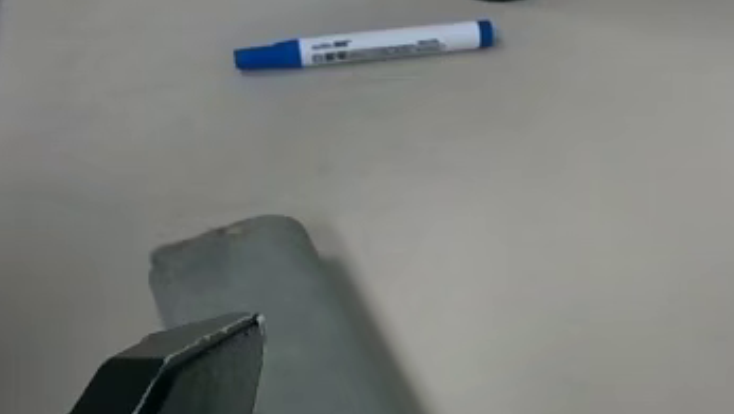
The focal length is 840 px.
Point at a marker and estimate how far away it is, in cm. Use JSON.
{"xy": [433, 39], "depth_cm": 40.4}
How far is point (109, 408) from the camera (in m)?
0.072
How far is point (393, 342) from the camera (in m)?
0.291
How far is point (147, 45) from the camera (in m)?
0.411
